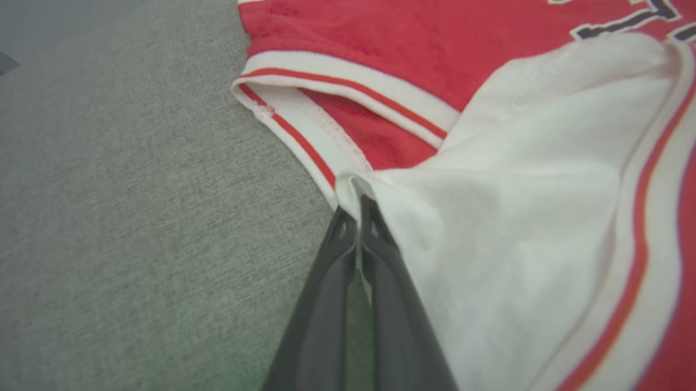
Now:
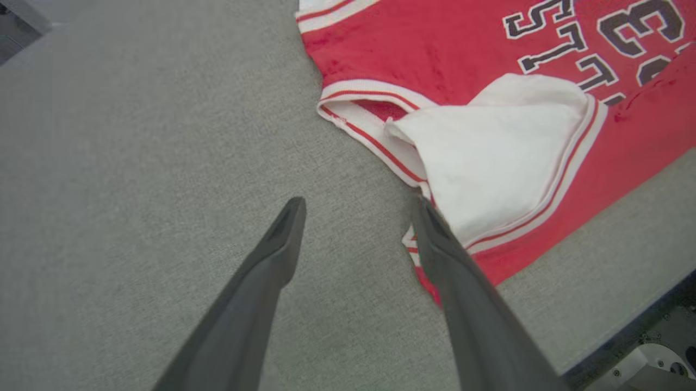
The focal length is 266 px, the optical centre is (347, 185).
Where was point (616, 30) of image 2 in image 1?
out of view
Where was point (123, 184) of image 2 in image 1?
out of view
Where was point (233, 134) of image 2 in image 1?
[145, 330]
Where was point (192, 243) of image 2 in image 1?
out of view
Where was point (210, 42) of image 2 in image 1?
[140, 124]
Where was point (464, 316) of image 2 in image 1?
on the gripper
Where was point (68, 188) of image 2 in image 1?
out of view
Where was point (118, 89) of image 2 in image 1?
out of view
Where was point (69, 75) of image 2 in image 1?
out of view
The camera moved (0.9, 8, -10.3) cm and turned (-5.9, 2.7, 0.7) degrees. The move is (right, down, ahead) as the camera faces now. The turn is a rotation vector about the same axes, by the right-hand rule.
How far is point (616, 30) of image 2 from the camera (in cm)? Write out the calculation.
In image 1: out of view, so can't triangulate
Depth ~ 20.1 cm
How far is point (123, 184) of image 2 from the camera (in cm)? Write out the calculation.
In image 1: out of view, so can't triangulate
Depth ~ 19.1 cm
